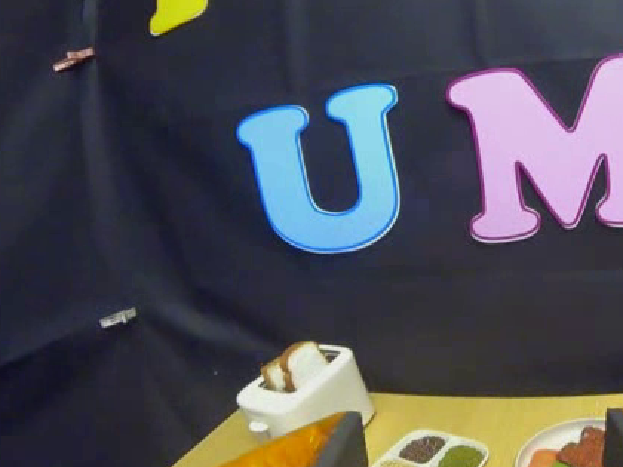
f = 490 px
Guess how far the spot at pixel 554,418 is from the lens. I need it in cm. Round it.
69 cm.
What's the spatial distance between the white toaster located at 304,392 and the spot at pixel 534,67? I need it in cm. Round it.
68 cm.
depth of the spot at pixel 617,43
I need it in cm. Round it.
57 cm.
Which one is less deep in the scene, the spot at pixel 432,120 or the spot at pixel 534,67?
The spot at pixel 534,67.
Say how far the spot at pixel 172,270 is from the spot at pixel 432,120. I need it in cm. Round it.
74 cm.
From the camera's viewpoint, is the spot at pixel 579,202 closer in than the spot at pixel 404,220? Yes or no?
Yes.
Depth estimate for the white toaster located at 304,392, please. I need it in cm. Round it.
73 cm.
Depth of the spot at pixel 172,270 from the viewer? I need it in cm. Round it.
116 cm.
